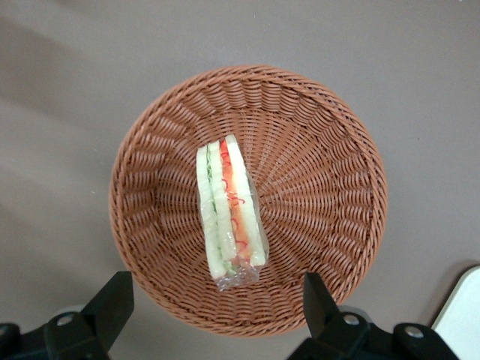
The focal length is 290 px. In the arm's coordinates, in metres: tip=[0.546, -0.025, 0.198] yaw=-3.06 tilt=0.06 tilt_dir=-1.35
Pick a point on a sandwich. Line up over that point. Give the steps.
Sandwich: at (229, 214)
Where the gripper would land: (227, 236)
Error right in the picture ≈ 0.001 m
Error up in the picture ≈ 0.016 m
Picture right, in the arm's axes = (cos(yaw), sin(yaw)) = (cos(-3.06), sin(-3.06)) = (-0.997, -0.082)
Picture up, in the arm's axes = (-sin(yaw), cos(yaw)) = (0.082, -0.997)
Move = error right · picture right + error up · picture up = 0.001 · (-0.997, -0.082) + 0.016 · (0.082, -0.997) = (0.000, -0.016) m
Target = tip + move = (0.546, -0.025) + (0.000, -0.016) = (0.546, -0.041) m
Distance to move = √(0.000² + (-0.016)²) = 0.016 m
Lined up before the move (within 0.02 m)? 0.016 < 0.02, so yes
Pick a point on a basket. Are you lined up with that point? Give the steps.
Basket: at (322, 187)
Where the gripper would land: (227, 236)
Error right in the picture ≈ 0.107 m
Error up in the picture ≈ 0.027 m
Picture right, in the arm's axes = (cos(yaw), sin(yaw)) = (cos(-3.06), sin(-3.06)) = (-0.997, -0.082)
Picture up, in the arm's axes = (-sin(yaw), cos(yaw)) = (0.082, -0.997)
Move = error right · picture right + error up · picture up = 0.107 · (-0.997, -0.082) + 0.027 · (0.082, -0.997) = (-0.104, -0.036) m
Target = tip + move = (0.546, -0.025) + (-0.104, -0.036) = (0.442, -0.061) m
Distance to move = √((-0.104)² + (-0.036)²) = 0.110 m
Lined up (within 0.02 m)? 0.110 ≥ 0.02, so no
